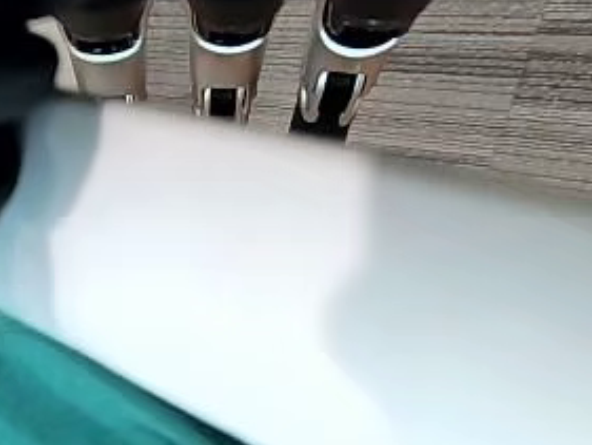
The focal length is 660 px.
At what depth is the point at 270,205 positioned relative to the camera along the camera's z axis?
7.9cm

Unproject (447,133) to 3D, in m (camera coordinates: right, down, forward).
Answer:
(0.132, -0.076, 0.675)

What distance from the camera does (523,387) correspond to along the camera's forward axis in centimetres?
7.1

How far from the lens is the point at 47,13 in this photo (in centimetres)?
7.1

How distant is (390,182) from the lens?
2.91 inches

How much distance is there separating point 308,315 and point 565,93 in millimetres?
617

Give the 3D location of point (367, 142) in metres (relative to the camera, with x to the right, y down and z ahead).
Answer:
(0.065, -0.074, 0.704)

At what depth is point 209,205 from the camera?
8.2cm

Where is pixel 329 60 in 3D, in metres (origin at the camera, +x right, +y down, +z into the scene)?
(0.005, -0.028, 0.130)

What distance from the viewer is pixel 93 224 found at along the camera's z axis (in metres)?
0.088

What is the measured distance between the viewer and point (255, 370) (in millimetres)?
83

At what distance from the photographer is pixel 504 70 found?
2.206 ft

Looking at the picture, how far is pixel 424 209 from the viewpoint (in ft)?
0.238

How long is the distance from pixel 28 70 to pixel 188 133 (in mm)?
20

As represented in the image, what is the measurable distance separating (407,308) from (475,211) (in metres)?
0.012

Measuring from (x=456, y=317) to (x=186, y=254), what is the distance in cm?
3.3

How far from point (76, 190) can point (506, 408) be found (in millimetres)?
58
